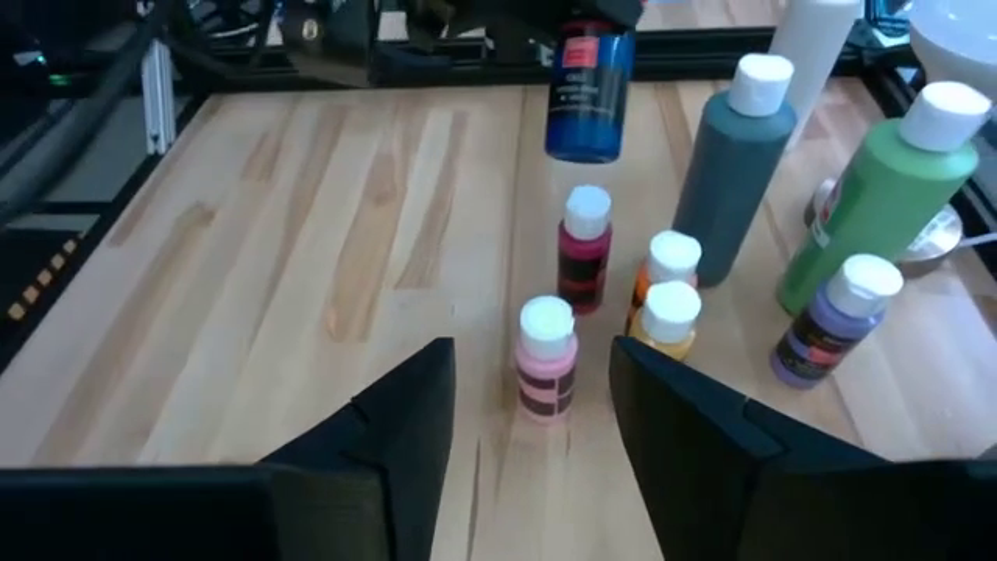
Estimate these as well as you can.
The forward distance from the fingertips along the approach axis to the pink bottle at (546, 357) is 0.130 meters.
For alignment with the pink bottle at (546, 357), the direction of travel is right.
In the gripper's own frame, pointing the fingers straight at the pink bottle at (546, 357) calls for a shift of 0.014 meters to the right and 0.073 meters down.
